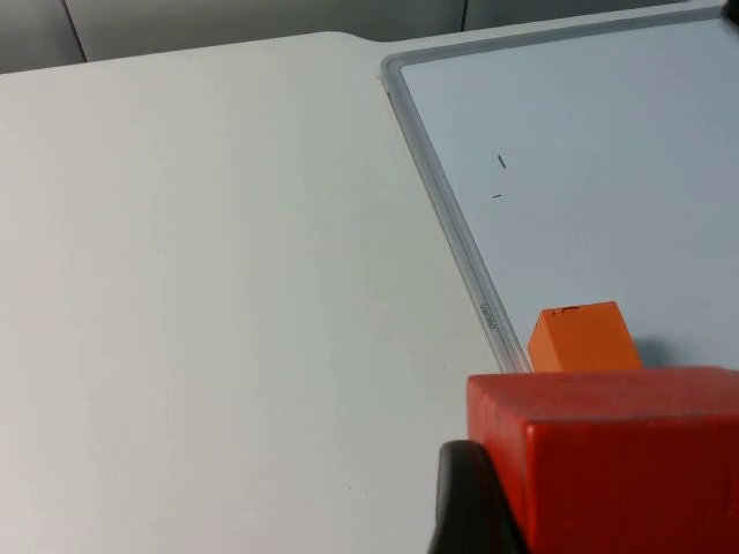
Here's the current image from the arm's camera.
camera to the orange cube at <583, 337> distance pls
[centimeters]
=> 43.2
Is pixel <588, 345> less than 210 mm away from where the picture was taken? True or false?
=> false
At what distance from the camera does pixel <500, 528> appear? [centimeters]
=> 8.5
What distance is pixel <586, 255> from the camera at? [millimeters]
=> 533
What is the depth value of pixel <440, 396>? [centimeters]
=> 47.0
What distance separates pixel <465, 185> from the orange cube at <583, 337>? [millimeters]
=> 187
